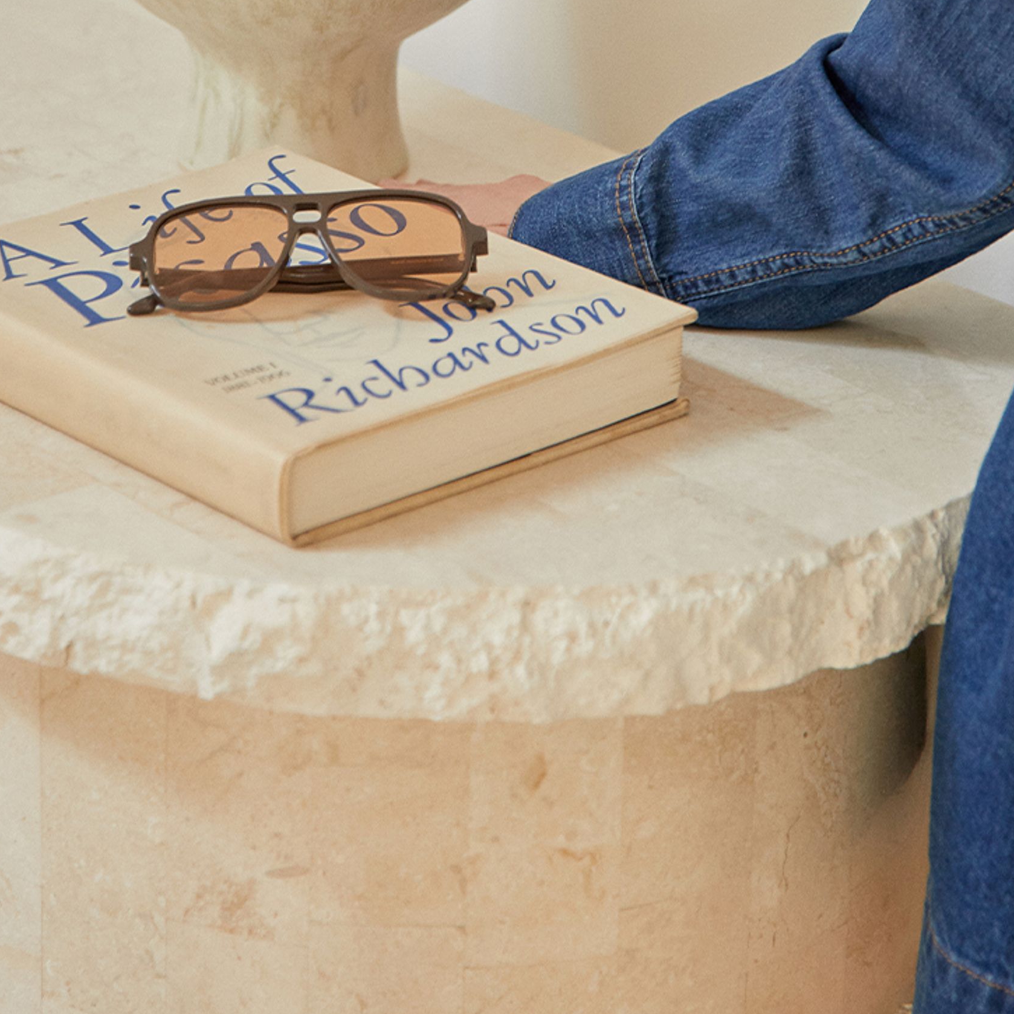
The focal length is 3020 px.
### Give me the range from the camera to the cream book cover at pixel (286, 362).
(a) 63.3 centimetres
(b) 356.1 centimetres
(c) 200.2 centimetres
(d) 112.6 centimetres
(d)

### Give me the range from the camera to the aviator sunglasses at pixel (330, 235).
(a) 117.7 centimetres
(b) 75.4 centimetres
(a)

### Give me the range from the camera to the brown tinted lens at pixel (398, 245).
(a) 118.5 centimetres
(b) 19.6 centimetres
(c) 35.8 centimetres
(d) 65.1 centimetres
(a)

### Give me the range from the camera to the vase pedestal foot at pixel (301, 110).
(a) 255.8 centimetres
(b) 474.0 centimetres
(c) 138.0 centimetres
(c)

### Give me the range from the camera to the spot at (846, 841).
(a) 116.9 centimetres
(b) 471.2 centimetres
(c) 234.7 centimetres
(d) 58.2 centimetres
(a)

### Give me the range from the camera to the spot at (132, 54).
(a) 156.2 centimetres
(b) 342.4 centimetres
(a)

